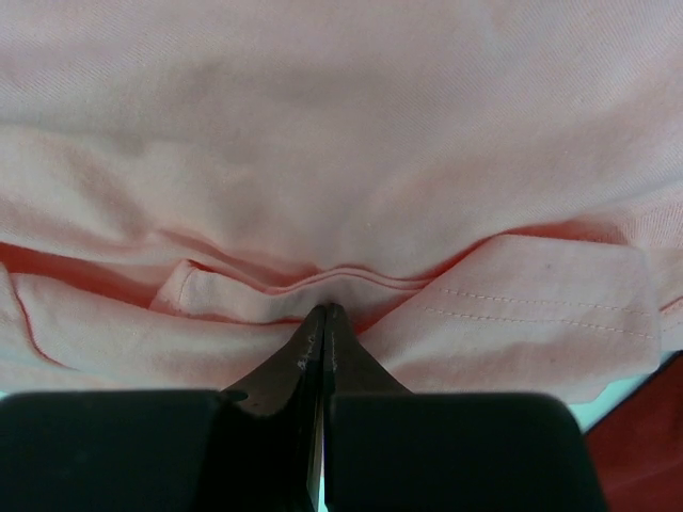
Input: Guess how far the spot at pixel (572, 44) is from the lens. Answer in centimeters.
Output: It's about 10 centimeters away.
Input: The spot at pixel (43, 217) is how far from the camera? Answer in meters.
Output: 0.12 meters.
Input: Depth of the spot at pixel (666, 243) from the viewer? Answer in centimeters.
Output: Close to 15 centimeters.
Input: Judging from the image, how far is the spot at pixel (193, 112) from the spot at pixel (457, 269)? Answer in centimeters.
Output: It's about 9 centimeters.
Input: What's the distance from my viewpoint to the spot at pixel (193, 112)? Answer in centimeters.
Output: Close to 10 centimeters.
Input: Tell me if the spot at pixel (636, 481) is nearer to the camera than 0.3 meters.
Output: yes
